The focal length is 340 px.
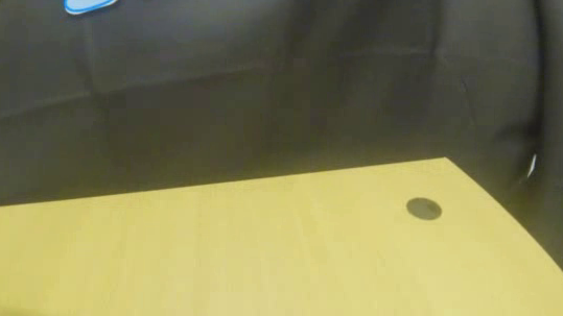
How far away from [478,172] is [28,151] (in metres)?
0.963

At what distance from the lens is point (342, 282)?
1.171 ft

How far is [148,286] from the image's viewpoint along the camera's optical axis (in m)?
0.346

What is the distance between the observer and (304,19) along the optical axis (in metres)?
0.508

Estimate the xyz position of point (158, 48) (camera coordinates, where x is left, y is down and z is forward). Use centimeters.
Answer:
(19.4, -21.2, 50.4)

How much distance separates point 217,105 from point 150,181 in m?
0.216

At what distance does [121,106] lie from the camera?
541 millimetres

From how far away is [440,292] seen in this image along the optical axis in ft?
1.079

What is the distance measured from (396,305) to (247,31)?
0.483 meters

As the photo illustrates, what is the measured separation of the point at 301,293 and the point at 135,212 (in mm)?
310

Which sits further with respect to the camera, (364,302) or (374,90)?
(374,90)

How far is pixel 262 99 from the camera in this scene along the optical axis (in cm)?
56.2

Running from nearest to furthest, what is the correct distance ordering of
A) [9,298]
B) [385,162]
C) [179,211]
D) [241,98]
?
[9,298], [179,211], [241,98], [385,162]

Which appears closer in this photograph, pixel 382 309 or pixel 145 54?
pixel 382 309

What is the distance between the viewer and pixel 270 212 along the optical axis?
49.3 cm

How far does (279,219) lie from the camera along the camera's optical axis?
475 millimetres

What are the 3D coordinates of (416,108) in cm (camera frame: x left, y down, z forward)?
(-25.9, -10.9, 59.9)

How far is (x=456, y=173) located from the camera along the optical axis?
579 mm

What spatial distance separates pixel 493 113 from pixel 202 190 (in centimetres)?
62.1

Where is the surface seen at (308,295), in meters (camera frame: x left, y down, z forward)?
(-0.036, 0.169, 0.340)

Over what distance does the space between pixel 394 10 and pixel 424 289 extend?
48.9 cm

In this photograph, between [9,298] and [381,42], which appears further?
[381,42]

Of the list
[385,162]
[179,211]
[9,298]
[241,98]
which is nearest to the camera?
[9,298]
